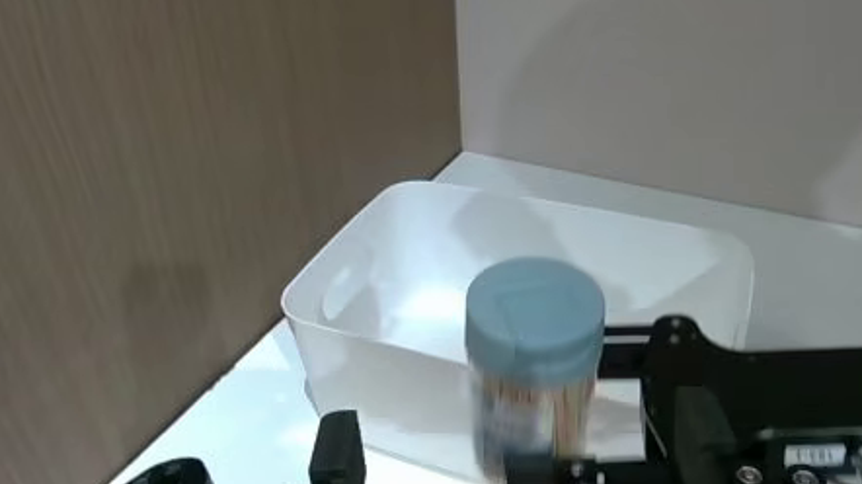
Determine whether the grey-blue lid is narrower than 2.3 cm. Answer yes or no. no
